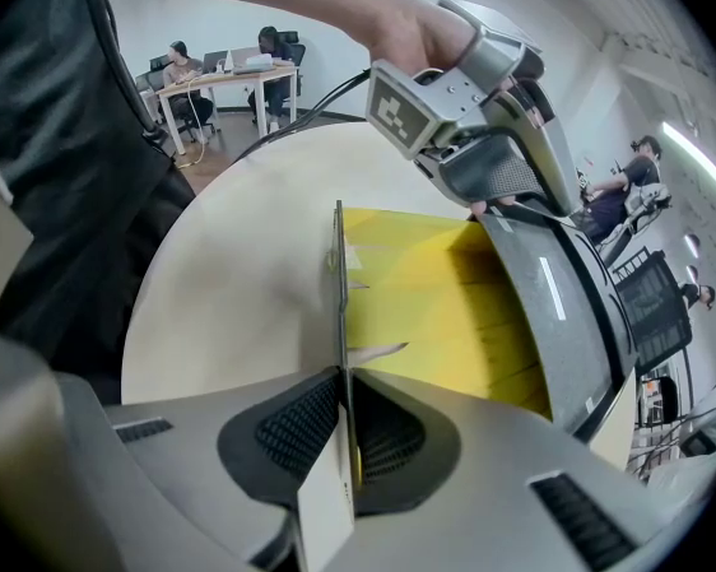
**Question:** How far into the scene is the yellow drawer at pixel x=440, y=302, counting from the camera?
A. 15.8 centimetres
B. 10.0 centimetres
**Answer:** A

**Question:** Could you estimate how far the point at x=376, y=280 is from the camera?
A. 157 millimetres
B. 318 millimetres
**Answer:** A

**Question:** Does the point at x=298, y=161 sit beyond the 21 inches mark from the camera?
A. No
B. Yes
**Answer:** A

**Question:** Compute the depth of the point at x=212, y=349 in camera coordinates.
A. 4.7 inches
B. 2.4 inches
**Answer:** A

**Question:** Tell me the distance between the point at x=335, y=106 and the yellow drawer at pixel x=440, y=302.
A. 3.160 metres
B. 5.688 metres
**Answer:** A

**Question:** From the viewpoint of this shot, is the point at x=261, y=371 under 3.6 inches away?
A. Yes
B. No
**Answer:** B

